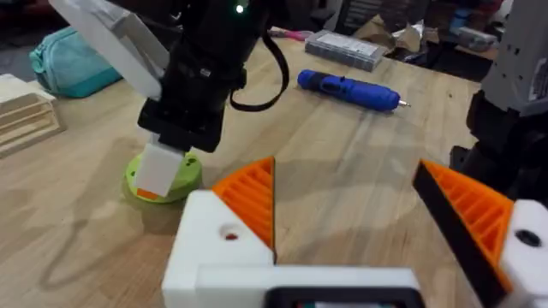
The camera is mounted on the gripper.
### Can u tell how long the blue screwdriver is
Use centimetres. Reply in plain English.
The longest side of the blue screwdriver is approximately 23.5cm.

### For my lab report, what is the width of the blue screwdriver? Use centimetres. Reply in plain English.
A grasp on the blue screwdriver requires a jaw opening of about 4.3cm.

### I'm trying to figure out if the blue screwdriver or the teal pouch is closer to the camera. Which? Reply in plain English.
Between the blue screwdriver and the teal pouch, the one closer to the camera is the teal pouch.

